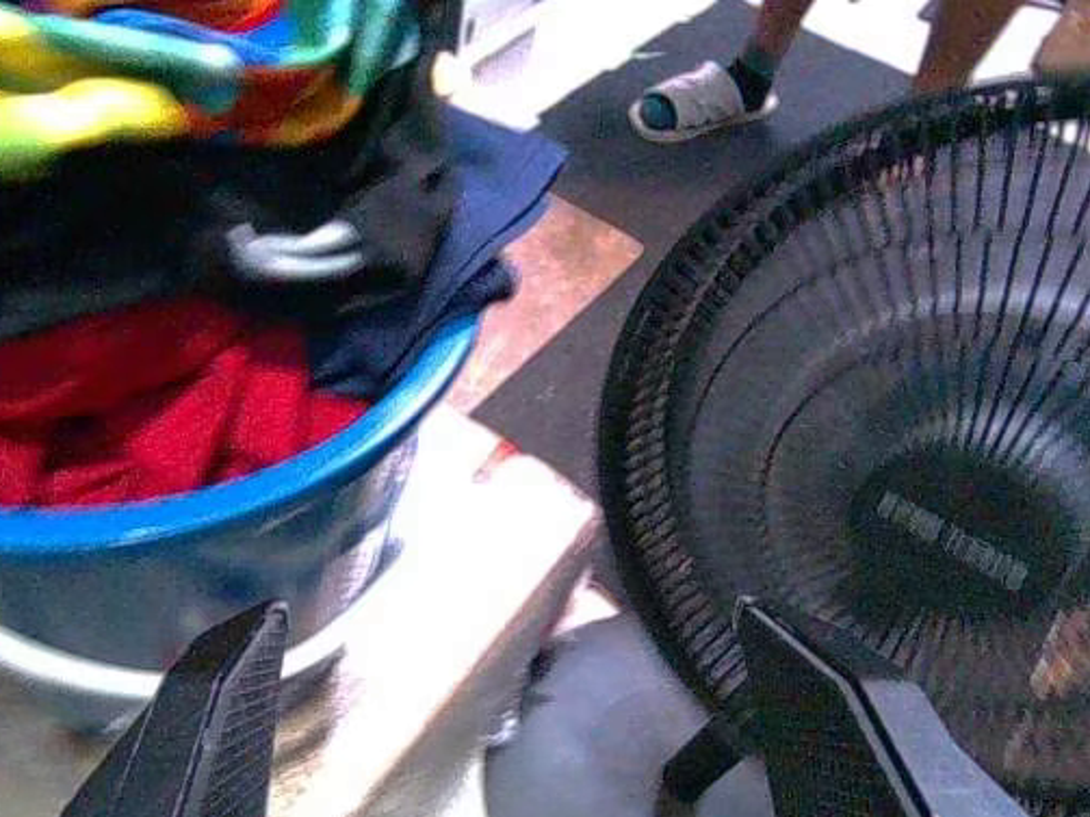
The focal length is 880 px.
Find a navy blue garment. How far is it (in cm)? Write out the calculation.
Location: (358, 356)
Opposite edges: (362, 396), (519, 133)
Size in pixels = sqrt((519 - 362)^2 + (396 - 133)^2) = 306 px
Actual size ≈ 10.9 cm
Depth = focal length * actual size / size in pixels = 880 * 10.9 / 306 = 31.3 cm
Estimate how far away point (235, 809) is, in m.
0.087
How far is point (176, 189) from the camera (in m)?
0.263
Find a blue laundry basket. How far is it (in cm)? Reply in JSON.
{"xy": [24, 562], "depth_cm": 24.3}
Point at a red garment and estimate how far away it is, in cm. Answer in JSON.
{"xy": [154, 399], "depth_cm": 30.0}
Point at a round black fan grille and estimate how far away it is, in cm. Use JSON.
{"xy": [859, 401], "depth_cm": 34.1}
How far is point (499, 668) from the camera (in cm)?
55.9
